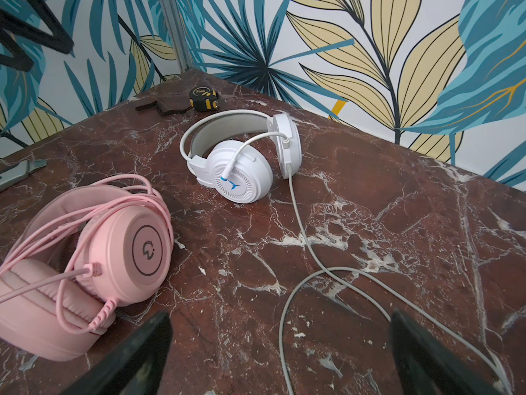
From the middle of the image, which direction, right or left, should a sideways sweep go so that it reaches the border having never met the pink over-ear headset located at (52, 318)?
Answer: right
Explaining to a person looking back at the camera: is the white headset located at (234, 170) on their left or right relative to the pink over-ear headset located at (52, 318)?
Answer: left
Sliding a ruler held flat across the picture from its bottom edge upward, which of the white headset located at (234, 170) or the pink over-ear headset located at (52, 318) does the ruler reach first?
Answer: the pink over-ear headset
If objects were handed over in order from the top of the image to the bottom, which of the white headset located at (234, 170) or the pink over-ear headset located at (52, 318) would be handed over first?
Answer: the white headset
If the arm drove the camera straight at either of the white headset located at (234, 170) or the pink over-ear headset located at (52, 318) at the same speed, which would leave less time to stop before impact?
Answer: the pink over-ear headset
